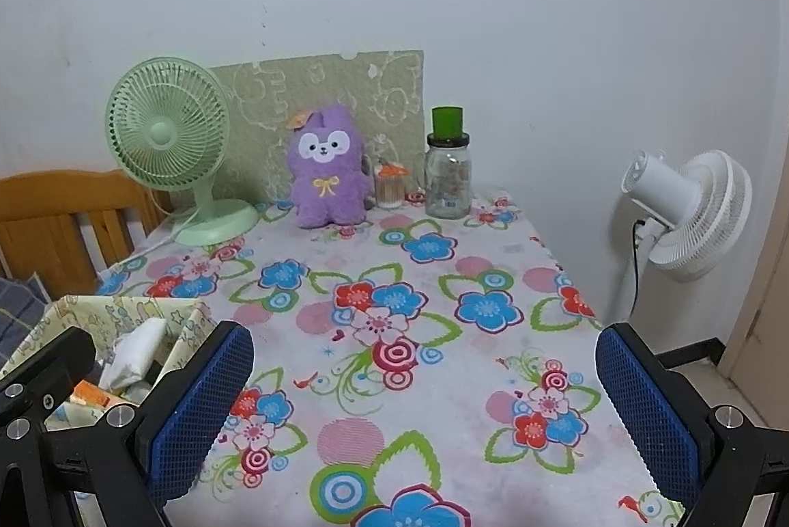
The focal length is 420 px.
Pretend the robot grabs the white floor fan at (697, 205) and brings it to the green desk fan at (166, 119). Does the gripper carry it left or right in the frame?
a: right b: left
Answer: b
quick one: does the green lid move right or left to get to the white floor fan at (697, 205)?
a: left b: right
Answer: b
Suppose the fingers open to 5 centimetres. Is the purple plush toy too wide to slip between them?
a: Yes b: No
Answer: a
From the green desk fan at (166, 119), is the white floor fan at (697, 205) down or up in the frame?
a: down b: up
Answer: a
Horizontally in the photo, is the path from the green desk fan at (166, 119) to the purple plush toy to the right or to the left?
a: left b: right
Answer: b
